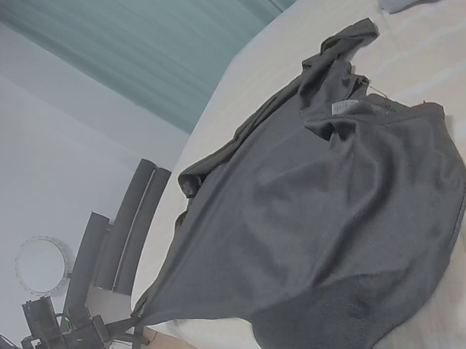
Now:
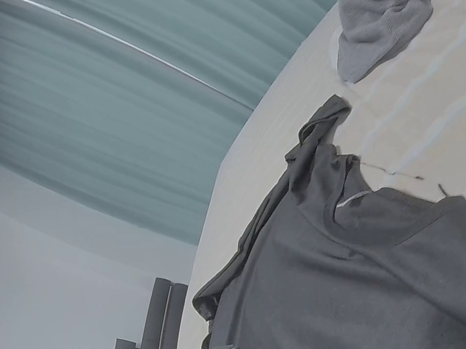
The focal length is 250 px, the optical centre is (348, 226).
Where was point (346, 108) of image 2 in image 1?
[374, 33]
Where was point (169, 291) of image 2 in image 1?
[152, 174]
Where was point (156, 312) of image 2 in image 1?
[135, 192]
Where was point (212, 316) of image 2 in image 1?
[193, 194]
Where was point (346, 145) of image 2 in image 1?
[361, 66]
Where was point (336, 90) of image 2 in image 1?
[370, 15]
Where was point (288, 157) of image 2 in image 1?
[305, 63]
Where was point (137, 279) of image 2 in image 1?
[124, 157]
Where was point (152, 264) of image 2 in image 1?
[141, 145]
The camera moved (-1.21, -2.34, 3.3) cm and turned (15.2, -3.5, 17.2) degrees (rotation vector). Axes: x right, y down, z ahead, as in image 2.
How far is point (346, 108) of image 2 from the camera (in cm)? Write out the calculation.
Match in image 1: (374, 33)
Lens distortion: too large to triangulate
Depth by eye: about 33.7 cm
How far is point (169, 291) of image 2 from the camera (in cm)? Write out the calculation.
Match in image 1: (152, 174)
Lens distortion: too large to triangulate
Depth by eye: about 199.3 cm
